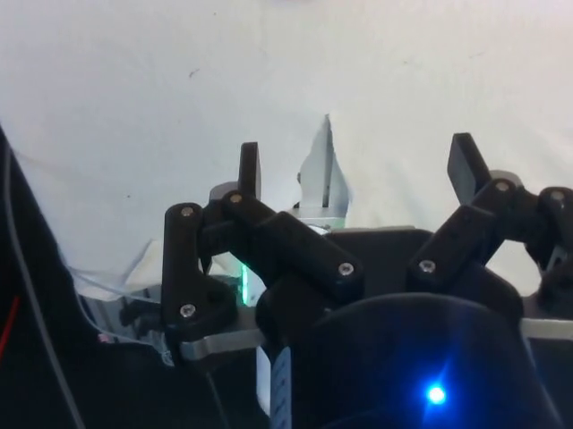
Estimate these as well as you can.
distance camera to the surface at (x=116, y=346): 103.5 cm
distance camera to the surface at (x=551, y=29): 55.9 cm
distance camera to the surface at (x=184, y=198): 73.2 cm
